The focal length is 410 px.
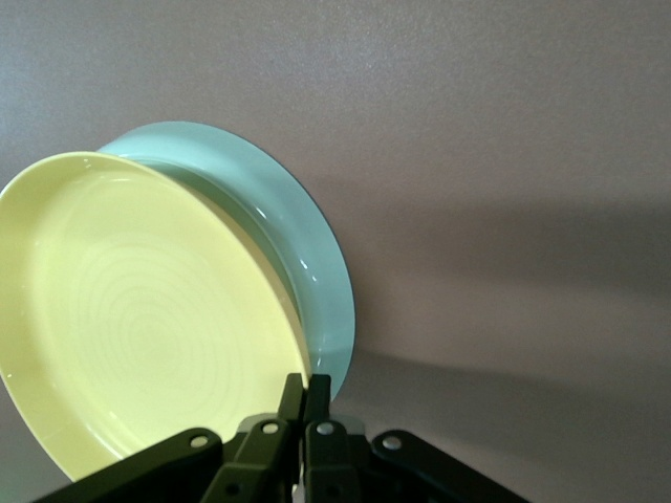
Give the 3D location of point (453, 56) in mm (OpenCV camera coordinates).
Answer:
(42, -71, 146)

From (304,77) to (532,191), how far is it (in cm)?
10.0

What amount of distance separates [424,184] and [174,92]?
12.4cm

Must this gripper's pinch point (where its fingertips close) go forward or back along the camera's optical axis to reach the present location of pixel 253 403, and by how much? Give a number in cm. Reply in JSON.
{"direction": "forward", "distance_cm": 2.2}

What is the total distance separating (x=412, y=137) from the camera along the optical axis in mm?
158

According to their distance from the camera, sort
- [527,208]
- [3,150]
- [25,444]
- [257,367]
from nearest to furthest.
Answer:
[527,208], [257,367], [3,150], [25,444]

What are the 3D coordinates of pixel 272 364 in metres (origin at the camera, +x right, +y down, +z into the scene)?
(-0.029, 0.048, 0.176)

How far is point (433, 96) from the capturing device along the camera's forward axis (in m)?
0.152

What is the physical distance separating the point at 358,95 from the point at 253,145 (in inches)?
2.06

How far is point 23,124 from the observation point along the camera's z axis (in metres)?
0.226

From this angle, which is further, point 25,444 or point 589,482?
point 25,444

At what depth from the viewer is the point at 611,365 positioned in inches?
6.13

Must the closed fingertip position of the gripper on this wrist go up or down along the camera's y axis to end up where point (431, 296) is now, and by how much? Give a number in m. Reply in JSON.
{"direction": "up", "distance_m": 0.041}

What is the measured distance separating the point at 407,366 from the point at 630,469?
0.097 metres

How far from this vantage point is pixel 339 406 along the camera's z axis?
0.203 m

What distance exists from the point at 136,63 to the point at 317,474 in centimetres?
19.5

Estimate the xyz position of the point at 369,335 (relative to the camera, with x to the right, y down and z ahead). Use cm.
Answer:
(1.4, 3.8, 18.7)

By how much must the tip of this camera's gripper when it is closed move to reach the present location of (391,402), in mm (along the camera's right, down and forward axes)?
(36, 12, 29)

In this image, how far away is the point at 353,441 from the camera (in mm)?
119

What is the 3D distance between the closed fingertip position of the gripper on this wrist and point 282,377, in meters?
0.018

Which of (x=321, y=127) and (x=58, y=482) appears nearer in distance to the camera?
(x=321, y=127)

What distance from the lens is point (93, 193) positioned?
0.183 metres

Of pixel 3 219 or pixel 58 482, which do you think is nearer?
pixel 3 219

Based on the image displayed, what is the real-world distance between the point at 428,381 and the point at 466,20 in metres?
0.147

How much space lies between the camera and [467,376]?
0.177 m

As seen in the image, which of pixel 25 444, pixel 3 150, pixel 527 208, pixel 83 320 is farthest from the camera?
pixel 25 444

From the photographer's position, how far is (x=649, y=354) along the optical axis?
150mm
